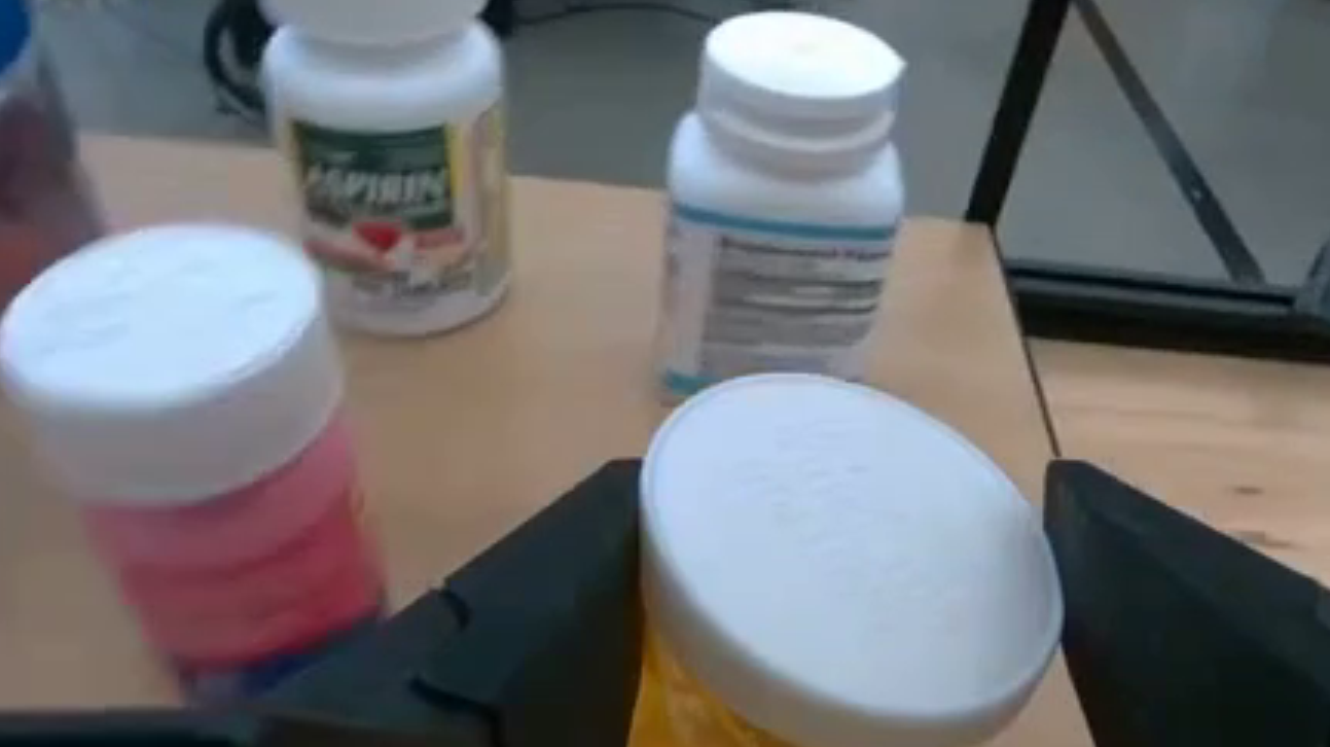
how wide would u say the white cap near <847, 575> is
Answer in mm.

Around 42 millimeters, I'd say.

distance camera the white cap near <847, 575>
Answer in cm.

Its depth is about 9.4 centimeters.

